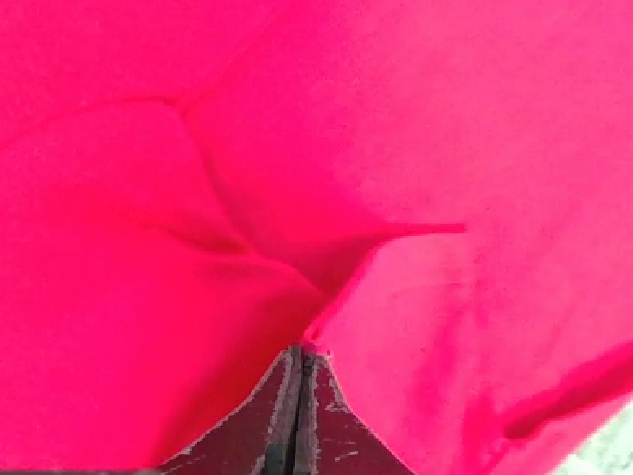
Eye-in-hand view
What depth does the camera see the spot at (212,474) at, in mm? Approx. 77 mm.
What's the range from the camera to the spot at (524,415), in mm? Approx. 319 mm.
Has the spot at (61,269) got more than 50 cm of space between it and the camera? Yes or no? No.
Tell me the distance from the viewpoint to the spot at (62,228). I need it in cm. Approx. 21 cm.
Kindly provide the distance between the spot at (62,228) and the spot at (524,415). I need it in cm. Approx. 24 cm.
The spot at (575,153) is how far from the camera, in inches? Approx. 12 in.
